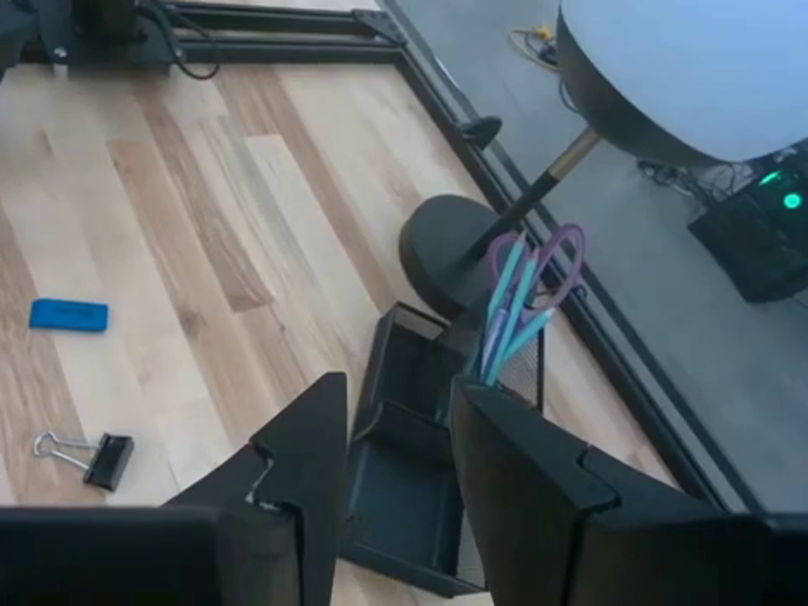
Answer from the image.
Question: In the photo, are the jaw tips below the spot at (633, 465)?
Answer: No.

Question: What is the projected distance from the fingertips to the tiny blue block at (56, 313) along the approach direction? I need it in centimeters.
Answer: About 26.6 cm.

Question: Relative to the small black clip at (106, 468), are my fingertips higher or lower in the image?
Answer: Higher.

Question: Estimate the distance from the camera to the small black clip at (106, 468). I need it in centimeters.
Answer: About 35.3 cm.

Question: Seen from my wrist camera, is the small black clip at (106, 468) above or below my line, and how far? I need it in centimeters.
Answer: Down 16.8 cm.

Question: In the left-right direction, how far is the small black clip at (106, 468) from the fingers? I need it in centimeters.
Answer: Left 16.4 cm.

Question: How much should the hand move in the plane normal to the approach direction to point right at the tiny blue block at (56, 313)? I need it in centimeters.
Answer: Left 21.5 cm, down 8.9 cm.

